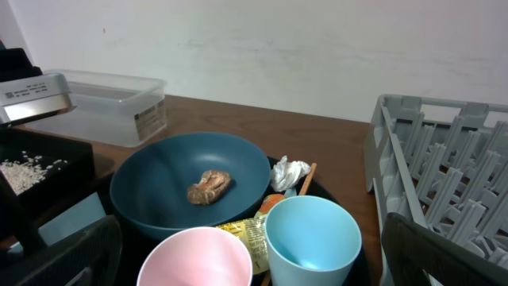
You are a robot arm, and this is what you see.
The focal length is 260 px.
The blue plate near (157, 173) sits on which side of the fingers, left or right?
My answer: left.
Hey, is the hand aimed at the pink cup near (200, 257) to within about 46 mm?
No
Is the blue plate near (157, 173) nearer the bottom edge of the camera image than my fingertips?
No.
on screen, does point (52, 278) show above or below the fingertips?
In the picture, point (52, 278) is below the fingertips.
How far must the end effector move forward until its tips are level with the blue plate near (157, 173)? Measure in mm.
257 mm from the fingertips.
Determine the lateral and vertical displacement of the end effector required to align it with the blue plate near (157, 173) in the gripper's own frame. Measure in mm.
Move 142 mm left and 131 mm down.
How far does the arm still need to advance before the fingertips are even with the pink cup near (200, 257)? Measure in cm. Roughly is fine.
8 cm more.
